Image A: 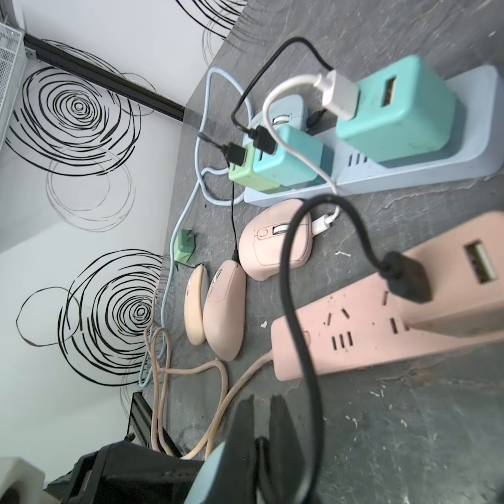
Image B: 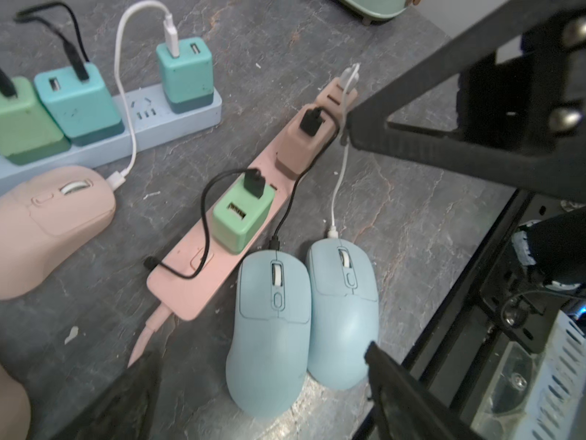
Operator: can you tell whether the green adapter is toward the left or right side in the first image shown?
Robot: right
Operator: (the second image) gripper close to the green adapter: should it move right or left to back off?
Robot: right
